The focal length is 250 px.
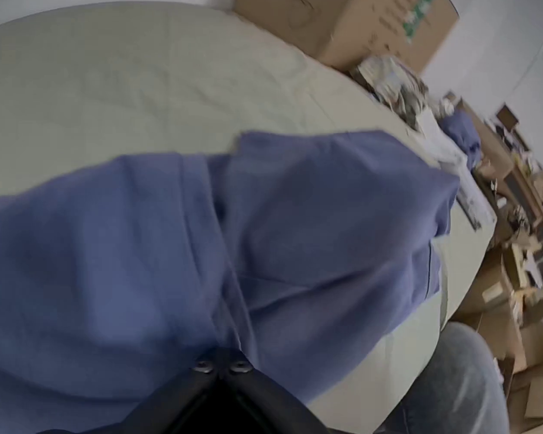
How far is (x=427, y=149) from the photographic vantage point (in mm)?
507

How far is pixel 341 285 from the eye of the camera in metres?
0.153

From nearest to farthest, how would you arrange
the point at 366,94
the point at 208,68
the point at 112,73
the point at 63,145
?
the point at 63,145, the point at 112,73, the point at 208,68, the point at 366,94

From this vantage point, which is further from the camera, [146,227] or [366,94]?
[366,94]

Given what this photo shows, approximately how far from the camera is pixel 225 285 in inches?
4.74

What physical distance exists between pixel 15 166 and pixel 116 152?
7.8 centimetres

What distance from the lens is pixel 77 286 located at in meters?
0.086

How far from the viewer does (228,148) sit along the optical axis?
19.0 centimetres

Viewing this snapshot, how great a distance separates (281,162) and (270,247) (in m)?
0.074

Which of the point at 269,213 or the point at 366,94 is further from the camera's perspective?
the point at 366,94

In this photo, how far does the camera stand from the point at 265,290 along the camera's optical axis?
0.133 metres

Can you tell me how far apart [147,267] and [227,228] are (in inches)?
2.03

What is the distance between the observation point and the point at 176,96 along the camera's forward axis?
0.210m

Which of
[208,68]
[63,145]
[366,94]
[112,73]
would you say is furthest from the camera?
[366,94]

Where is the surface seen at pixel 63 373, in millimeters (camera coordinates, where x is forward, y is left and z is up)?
(66, 91, -70)

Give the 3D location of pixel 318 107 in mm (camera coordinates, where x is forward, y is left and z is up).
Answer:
(326, -70, 154)

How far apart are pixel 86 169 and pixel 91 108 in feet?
0.279

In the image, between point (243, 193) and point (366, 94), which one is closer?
point (243, 193)

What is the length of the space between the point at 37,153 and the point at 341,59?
0.727 metres

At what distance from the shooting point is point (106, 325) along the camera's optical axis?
8.5 cm

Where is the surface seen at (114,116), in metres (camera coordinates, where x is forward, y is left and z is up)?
(0.163, 0.124, 0.088)

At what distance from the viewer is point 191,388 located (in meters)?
0.064

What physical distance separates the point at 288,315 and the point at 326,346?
1.24 inches
